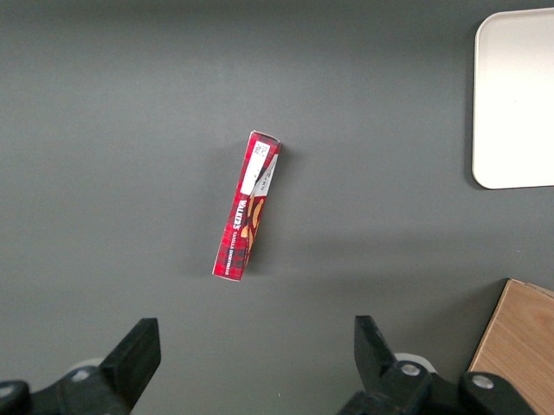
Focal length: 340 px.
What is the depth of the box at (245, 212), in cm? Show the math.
Actual size ~ 21.0 cm
Edges: (227, 279), (267, 135)
Size in pixels = sqrt((267 - 227)**2 + (279 - 135)**2) = 149 px
Depth = focal length * actual size / size in pixels = 340 * 21.0 / 149 = 47.9 cm
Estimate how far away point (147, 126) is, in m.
0.550
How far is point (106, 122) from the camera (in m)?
0.551
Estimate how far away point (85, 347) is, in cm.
61.4
